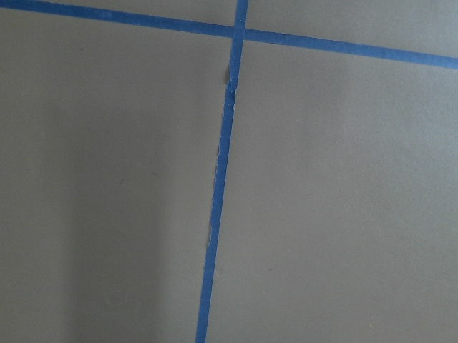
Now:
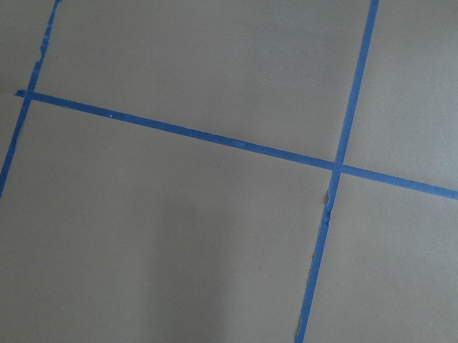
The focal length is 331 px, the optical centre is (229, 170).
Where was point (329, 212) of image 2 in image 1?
[233, 93]
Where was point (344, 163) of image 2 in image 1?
[246, 26]
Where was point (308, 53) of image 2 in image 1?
out of view
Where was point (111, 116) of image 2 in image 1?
out of view
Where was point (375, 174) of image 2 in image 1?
[286, 36]
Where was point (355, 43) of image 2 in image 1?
out of view
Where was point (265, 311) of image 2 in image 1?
[168, 224]
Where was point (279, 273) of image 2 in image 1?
[179, 177]
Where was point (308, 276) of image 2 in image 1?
[215, 175]
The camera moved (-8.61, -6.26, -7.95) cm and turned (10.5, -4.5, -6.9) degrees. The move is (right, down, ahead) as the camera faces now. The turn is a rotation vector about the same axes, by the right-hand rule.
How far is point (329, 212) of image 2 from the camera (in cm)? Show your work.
In image 1: (233, 93)
Lens distortion: small
Corrected for the turn = (233, 93) rotated by (-10.5, 4.5, 6.9) degrees = (264, 157)
Parallax in x = 264 - 329 = -65 px
Pixels from centre = 264 - 229 = 35 px
Depth = (focal length * move right - pixels from centre * move ahead) / parallax = (331 * (-8.61) - 35 * (-7.95)) / (-65) = (-2849.91 - (-278.25)) / (-65) = -2571.66 / (-65) = 39.6 cm
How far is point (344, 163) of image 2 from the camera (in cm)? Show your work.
In image 1: (246, 26)
Lens distortion: small
Corrected for the turn = (246, 26) rotated by (-10.5, 4.5, 6.9) degrees = (283, 97)
Parallax in y = 97 - 163 = -66 px
Pixels from centre = 97 - 170 = -73 px
Depth = (focal length * move down - pixels from centre * move ahead) / parallax = (331 * (-6.26) - (-73) * (-7.95)) / (-66) = (-2072.06 - 580.35) / (-66) = -2652.41 / (-66) = 40.2 cm
